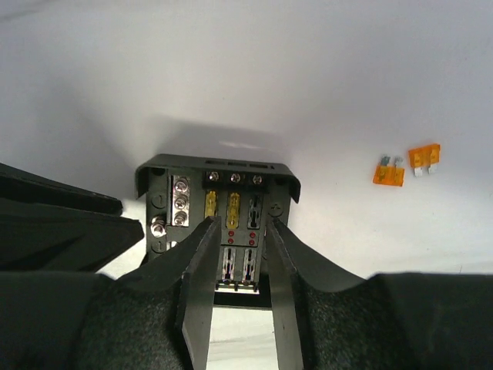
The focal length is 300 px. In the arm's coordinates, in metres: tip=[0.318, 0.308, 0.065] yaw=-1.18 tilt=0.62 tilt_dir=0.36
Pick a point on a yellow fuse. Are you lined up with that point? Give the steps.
Yellow fuse: pixel (233, 204)
Spot straight below the gripper: (238, 208)
Gap right in the picture ≈ -0.002 m
Gap up in the picture ≈ 0.002 m
Picture right, in the arm's axes = (cos(yaw), sin(yaw)) = (cos(-1.18), sin(-1.18)) = (0.381, -0.925)
Picture up, in the arm's axes = (-sin(yaw), cos(yaw)) = (0.925, 0.381)
Move = gap right · picture right + gap up · picture up = -0.002 · (0.381, -0.925) + 0.002 · (0.925, 0.381) = (0.001, 0.003) m
Goal = tip + move = (0.318, 0.308) + (0.001, 0.003) = (0.319, 0.311) m
Distance to move = √(0.001² + 0.003²) = 0.003 m
Lined up (within 0.02 m)? 0.003 < 0.02, so yes
